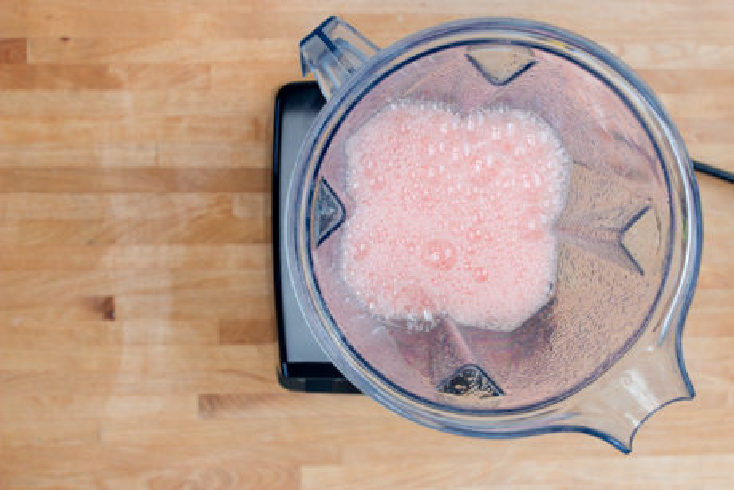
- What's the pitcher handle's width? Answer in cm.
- 3.3 centimeters
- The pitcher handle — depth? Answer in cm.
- 33.6 centimeters
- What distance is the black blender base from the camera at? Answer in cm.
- 42.1 centimeters
